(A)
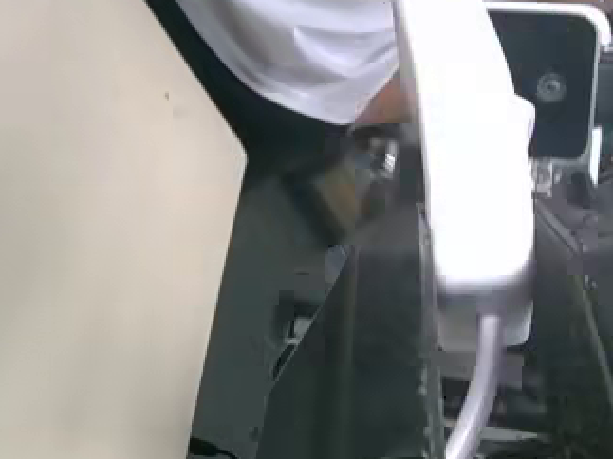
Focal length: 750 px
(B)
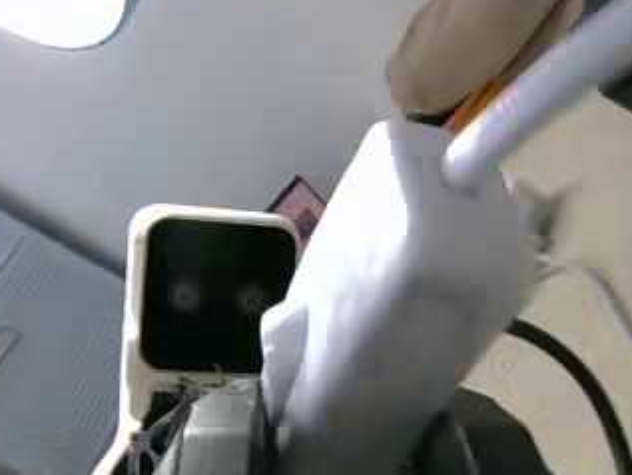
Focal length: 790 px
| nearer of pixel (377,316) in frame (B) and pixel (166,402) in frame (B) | Pixel (377,316) in frame (B). |
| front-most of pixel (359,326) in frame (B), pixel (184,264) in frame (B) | Pixel (359,326) in frame (B). |
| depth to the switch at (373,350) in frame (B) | 0.08 m. |
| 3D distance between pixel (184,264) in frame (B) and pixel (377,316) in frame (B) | 0.15 m. |
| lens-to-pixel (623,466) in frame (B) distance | 0.26 m. |
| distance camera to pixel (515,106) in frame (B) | 0.07 m. |
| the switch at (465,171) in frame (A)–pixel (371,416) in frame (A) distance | 0.04 m. |
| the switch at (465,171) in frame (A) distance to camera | 0.09 m. |
